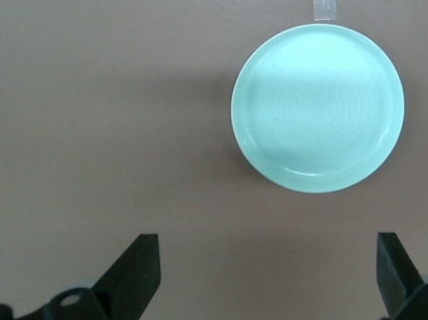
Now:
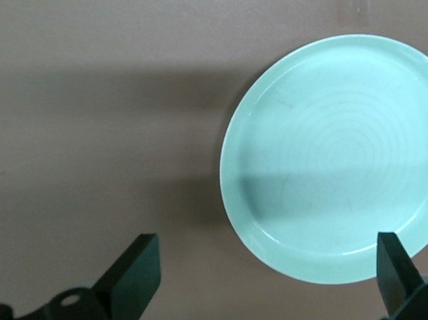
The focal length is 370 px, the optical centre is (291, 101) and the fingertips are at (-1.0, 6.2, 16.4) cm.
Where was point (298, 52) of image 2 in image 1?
[284, 33]
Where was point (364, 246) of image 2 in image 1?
[329, 171]
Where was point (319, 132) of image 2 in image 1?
[299, 89]
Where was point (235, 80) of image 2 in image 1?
[246, 50]
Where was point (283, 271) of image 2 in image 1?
[276, 181]
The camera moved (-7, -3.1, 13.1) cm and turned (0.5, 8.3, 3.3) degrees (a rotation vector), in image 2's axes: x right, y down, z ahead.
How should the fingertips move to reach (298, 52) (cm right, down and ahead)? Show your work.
Same point in image 1: (284, 33)
Lens distortion: small
Corrected for the turn = (284, 33) rotated by (-0.5, -8.3, -3.3) degrees = (226, 37)
Parallax in x = 226 - 298 = -72 px
Pixels from centre = 226 - 291 = -65 px
Depth = (focal length · move right - pixels from centre · move ahead) / parallax = (370 · (-7) - (-65) · 13.1) / (-72) = (-2590 - (-851.5)) / (-72) = -1738.5 / (-72) = 24.1 cm
Right of the camera = (x - centre x) · depth / focal length = (298 - 291) · 24.1 / 370 = 0.5 cm
Down from the camera = (y - centre y) · depth / focal length = (52 - 101) · 24.1 / 370 = -3.2 cm
Offset = (right, down, depth) - fingertips = (0.5, -3.2, 24.1) - (-1.0, 6.2, 16.4) = (1.5, -9.4, 7.7) cm
If I closed now, would that point be between the fingertips? no
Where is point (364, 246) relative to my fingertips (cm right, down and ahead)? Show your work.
Same point in image 1: (329, 171)
Lens distortion: small
Corrected for the turn = (329, 171) rotated by (-0.5, -8.3, -3.3) degrees = (279, 173)
Parallax in x = 279 - 364 = -85 px
Pixels from centre = 279 - 291 = -12 px
Depth = (focal length · move right - pixels from centre · move ahead) / parallax = (370 · (-7) - (-12) · 13.1) / (-85) = (-2590 - (-157.2)) / (-85) = -2432.8 / (-85) = 28.6 cm
Right of the camera = (x - centre x) · depth / focal length = (364 - 291) · 28.6 / 370 = 5.6 cm
Down from the camera = (y - centre y) · depth / focal length = (246 - 101) · 28.6 / 370 = 11.2 cm
Offset = (right, down, depth) - fingertips = (5.6, 11.2, 28.6) - (-1.0, 6.2, 16.4) = (6.6, 5.0, 12.2) cm
If I closed now, would that point be between the fingertips? no
